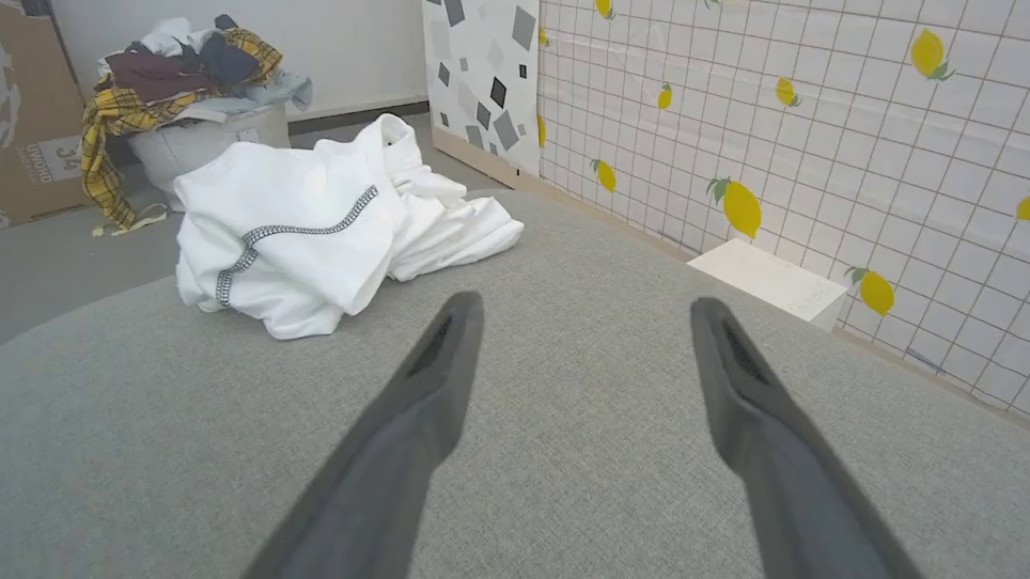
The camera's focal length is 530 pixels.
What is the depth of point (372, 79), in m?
1.93
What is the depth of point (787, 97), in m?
0.85
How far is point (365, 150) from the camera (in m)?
0.42
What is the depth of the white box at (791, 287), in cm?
86.7
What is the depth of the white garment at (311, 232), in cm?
38.0
